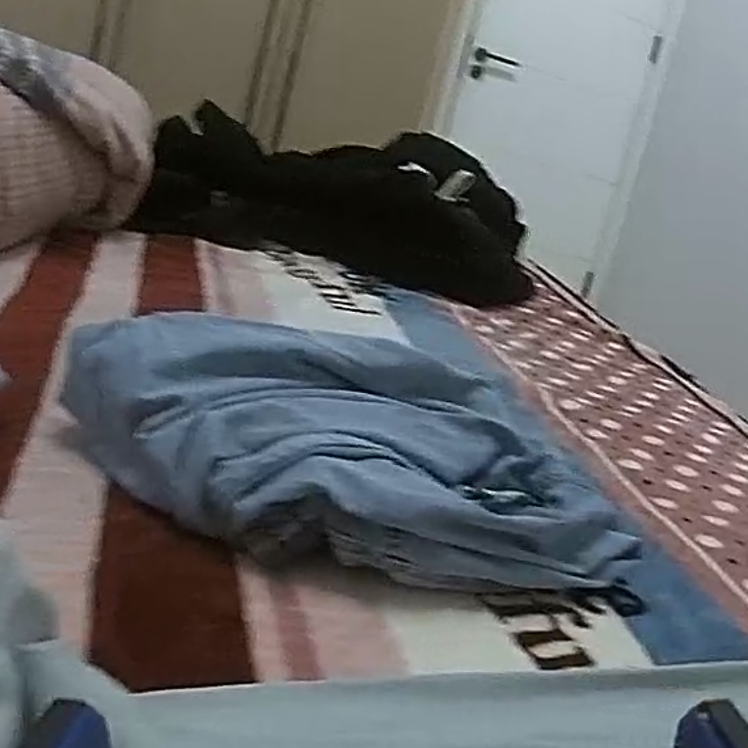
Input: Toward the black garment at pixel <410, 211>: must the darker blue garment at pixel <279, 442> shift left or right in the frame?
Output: right
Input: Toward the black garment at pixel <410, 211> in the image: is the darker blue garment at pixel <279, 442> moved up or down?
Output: up
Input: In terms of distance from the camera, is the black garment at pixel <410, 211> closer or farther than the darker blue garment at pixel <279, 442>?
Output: farther
